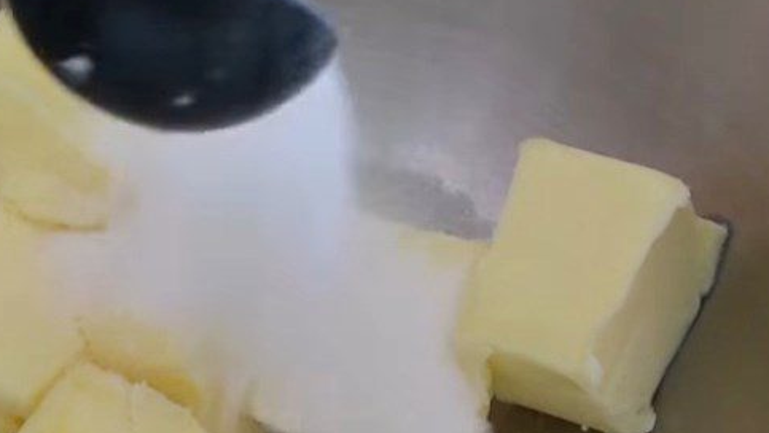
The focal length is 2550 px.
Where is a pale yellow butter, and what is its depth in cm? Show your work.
Pixel: (586, 287)
Edges: (548, 411), (628, 163)
Apparent size = sqrt((628 - 548)^2 + (411 - 163)^2) = 261 px
Physical size: about 4.0 cm
Depth = focal length * physical size / apparent size = 2550 * 4.0 / 261 = 39.1 cm
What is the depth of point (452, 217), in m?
0.437
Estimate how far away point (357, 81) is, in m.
0.447
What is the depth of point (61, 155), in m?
0.405
